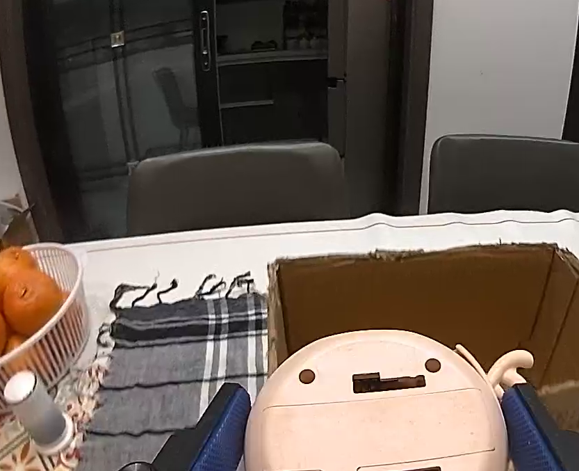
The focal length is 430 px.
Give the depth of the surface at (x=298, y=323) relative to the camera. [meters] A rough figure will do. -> 0.32 m
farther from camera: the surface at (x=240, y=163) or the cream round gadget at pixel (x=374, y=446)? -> the surface at (x=240, y=163)
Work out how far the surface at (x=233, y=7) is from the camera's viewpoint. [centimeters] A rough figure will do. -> 319 cm
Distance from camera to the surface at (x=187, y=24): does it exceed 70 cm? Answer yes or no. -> yes
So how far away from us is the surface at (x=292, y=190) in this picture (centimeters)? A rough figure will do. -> 69 cm
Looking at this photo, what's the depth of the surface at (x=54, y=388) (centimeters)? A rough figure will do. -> 40 cm
